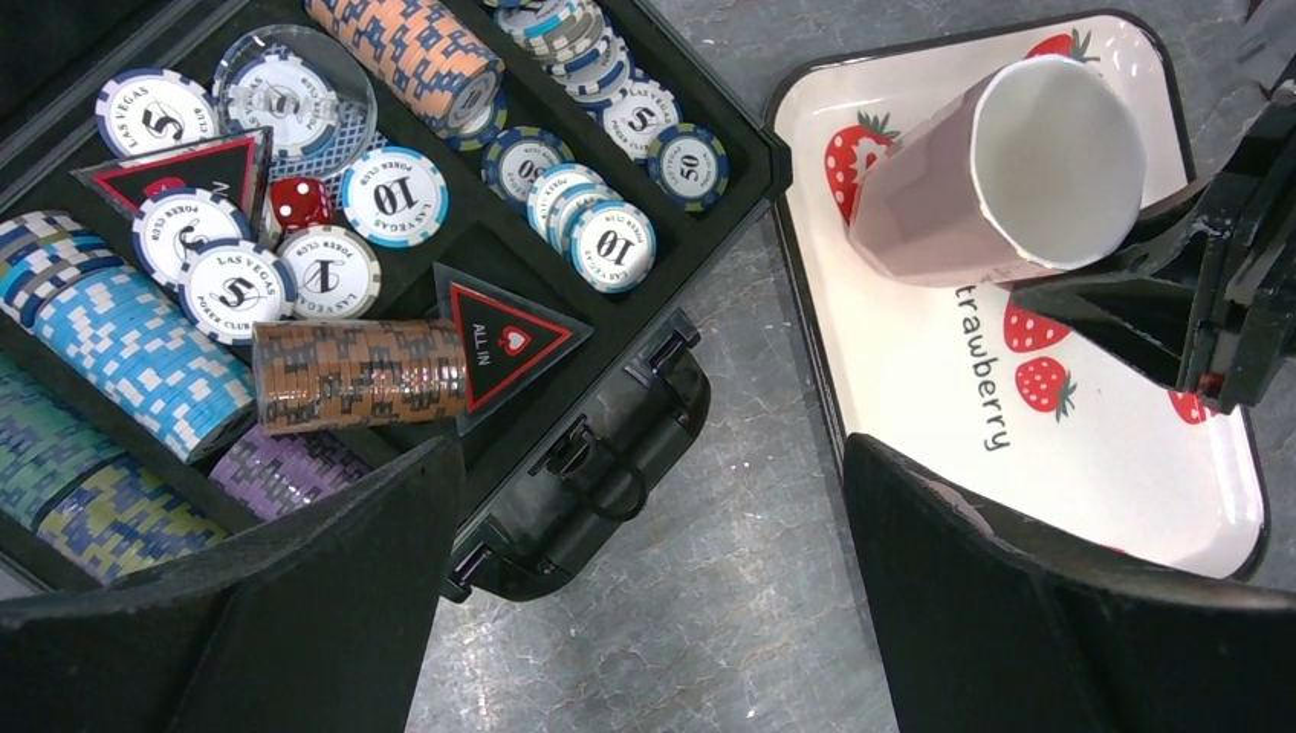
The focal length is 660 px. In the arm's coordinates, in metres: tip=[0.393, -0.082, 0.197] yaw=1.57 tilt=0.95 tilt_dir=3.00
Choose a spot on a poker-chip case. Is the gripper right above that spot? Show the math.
Poker-chip case: pixel (569, 454)
Going straight down, the gripper lands at: (587, 426)
Gap right in the image ≈ -0.010 m
Gap up in the image ≈ -0.010 m
Image right, in the arm's axes = (cos(yaw), sin(yaw)) = (cos(1.57), sin(1.57)) = (0.001, 1.000)
Image up, in the arm's axes = (-sin(yaw), cos(yaw)) = (-1.000, 0.001)
Move = gap right × image right + gap up × image up = -0.010 × (0.001, 1.000) + (-0.010) × (-1.000, 0.001) = (0.010, -0.010) m
Goal = tip + move = (0.393, -0.082) + (0.010, -0.010) = (0.403, -0.092) m
Distance to move = √(0.010² + (-0.010)²) = 0.014 m
Lined up (within 0.02 m)? 0.014 < 0.02, so yes
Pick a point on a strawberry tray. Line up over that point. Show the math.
Strawberry tray: pixel (1099, 451)
Going straight down, the gripper lands at: (587, 426)
Gap right in the image ≈ 0.306 m
Gap up in the image ≈ -0.020 m
Image right, in the arm's axes = (cos(yaw), sin(yaw)) = (cos(1.57), sin(1.57)) = (0.001, 1.000)
Image up, in the arm's axes = (-sin(yaw), cos(yaw)) = (-1.000, 0.001)
Move = gap right × image right + gap up × image up = 0.306 × (0.001, 1.000) + (-0.020) × (-1.000, 0.001) = (0.020, 0.306) m
Goal = tip + move = (0.393, -0.082) + (0.020, 0.306) = (0.413, 0.224) m
Distance to move = √(0.020² + 0.306²) = 0.307 m
Lined up before moving (within 0.02 m)? 0.307 ≥ 0.02, so no
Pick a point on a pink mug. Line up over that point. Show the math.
Pink mug: pixel (955, 199)
Going straight down, the gripper lands at: (587, 426)
Gap right in the image ≈ 0.136 m
Gap up in the image ≈ 0.089 m
Image right, in the arm's axes = (cos(yaw), sin(yaw)) = (cos(1.57), sin(1.57)) = (0.001, 1.000)
Image up, in the arm's axes = (-sin(yaw), cos(yaw)) = (-1.000, 0.001)
Move = gap right × image right + gap up × image up = 0.136 × (0.001, 1.000) + 0.089 × (-1.000, 0.001) = (-0.089, 0.136) m
Goal = tip + move = (0.393, -0.082) + (-0.089, 0.136) = (0.304, 0.054) m
Distance to move = √((-0.089)² + 0.136²) = 0.163 m
Lined up before moving (within 0.02 m)? 0.163 ≥ 0.02, so no
